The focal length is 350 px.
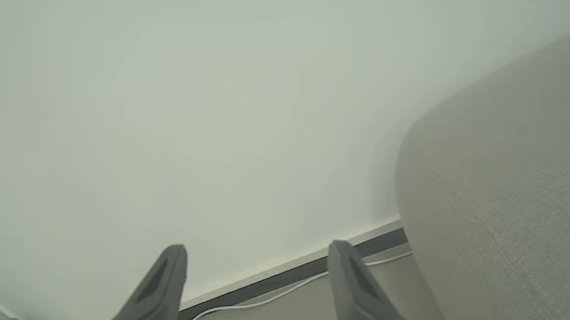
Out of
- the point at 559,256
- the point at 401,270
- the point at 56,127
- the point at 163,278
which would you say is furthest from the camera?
the point at 401,270

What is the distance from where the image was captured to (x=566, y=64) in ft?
1.27

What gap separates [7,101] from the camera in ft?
1.86

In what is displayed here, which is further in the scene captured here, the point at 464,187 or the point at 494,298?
the point at 464,187

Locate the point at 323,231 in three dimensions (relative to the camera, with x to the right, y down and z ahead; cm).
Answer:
(8.1, 15.1, 74.7)

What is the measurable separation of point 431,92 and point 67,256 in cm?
79.8

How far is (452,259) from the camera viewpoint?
32.9 centimetres

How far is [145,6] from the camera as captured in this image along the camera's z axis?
0.53m

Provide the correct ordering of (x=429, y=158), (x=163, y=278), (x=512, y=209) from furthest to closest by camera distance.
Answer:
(x=429, y=158), (x=512, y=209), (x=163, y=278)

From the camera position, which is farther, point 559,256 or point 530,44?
point 530,44

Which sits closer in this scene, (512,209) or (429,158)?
(512,209)

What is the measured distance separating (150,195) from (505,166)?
57.9 centimetres

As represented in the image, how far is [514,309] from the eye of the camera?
0.24 metres

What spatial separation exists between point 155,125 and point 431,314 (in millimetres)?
580

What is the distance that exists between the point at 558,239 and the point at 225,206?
552 mm

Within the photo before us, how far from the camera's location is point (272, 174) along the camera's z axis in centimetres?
67.3

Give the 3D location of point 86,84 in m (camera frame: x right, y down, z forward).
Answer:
(-0.321, -0.122, 0.569)

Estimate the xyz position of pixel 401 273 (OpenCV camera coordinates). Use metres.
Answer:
(0.234, 0.228, 0.706)

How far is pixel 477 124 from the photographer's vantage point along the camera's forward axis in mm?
385

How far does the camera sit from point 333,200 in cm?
71.3

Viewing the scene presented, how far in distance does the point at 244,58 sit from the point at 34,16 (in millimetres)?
312

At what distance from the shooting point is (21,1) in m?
0.51

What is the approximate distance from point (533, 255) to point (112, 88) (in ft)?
1.93
